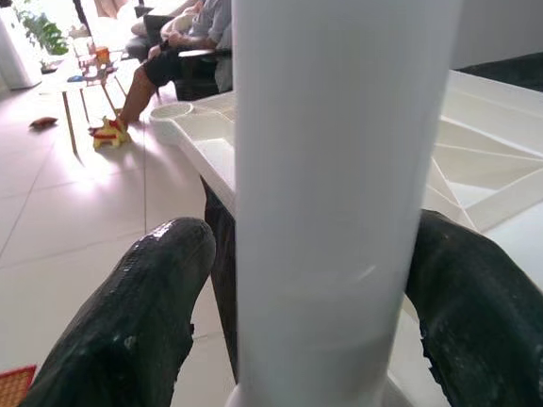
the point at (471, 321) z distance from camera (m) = 0.067
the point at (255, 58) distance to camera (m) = 0.061
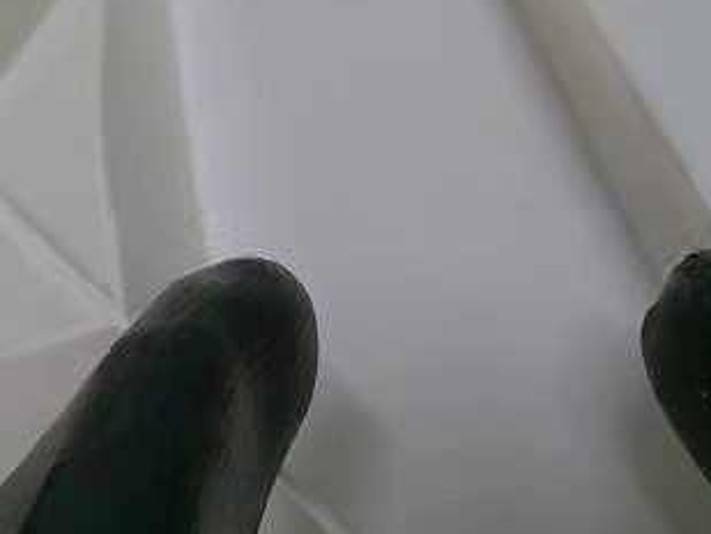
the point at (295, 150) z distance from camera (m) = 0.151
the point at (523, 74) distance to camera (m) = 0.146
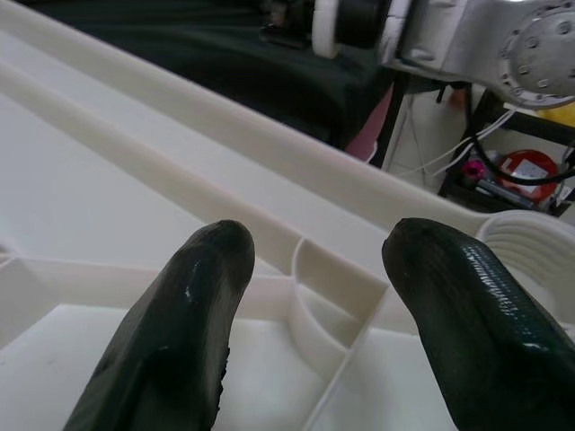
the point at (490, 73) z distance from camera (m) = 0.207
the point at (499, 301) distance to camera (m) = 0.061
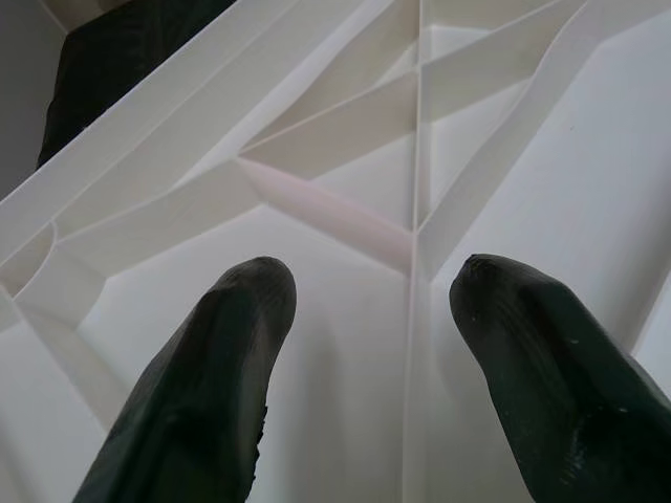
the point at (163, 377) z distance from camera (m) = 0.063
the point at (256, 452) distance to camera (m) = 0.084
